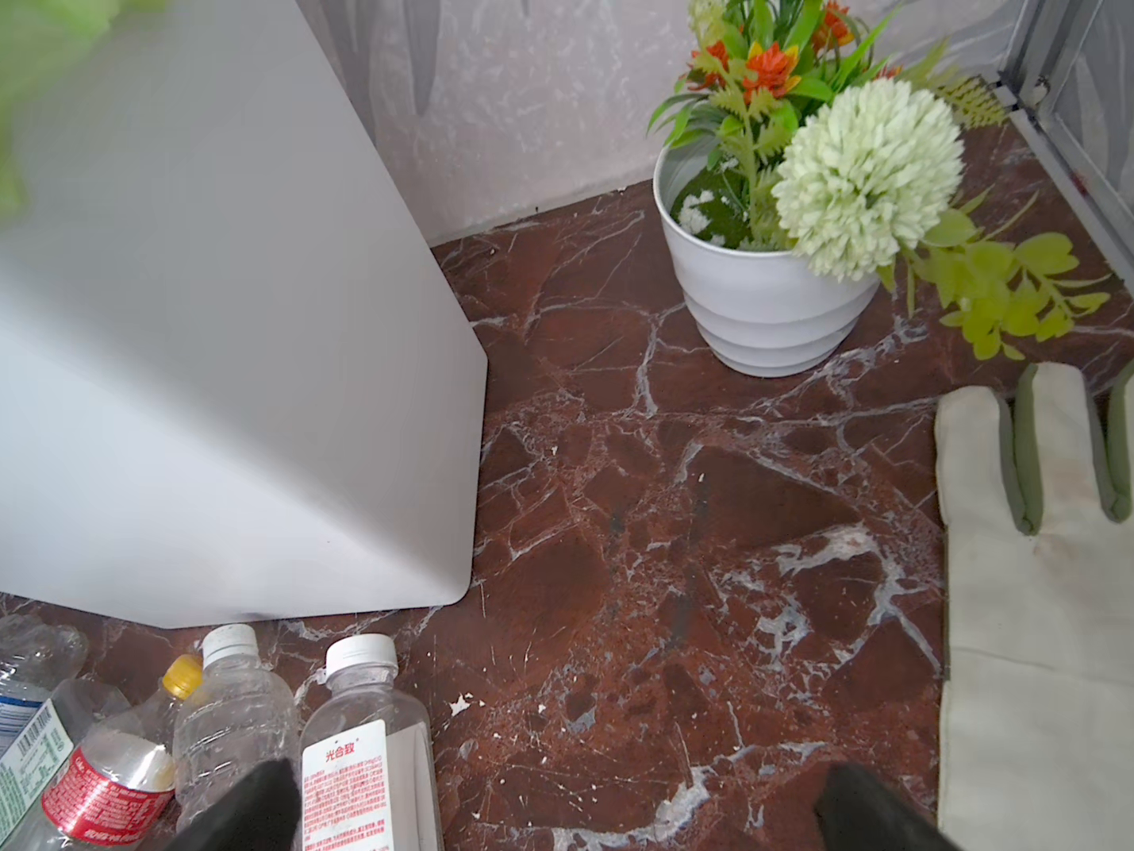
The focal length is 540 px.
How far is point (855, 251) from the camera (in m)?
0.207
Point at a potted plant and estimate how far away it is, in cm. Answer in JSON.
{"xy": [806, 180], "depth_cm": 20.6}
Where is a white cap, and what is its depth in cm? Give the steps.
Pixel: (362, 649)
Endpoints: (325, 659), (394, 648)
Size in the image = √((394 - 325)² + (659 - 648)²) = 70 px
Real size ≈ 3.9 cm
Distance from the camera = focal length · real size / size in the image = 540 · 3.9 / 70 = 30.1 cm
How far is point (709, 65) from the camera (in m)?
0.232
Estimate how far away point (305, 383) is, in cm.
21.9
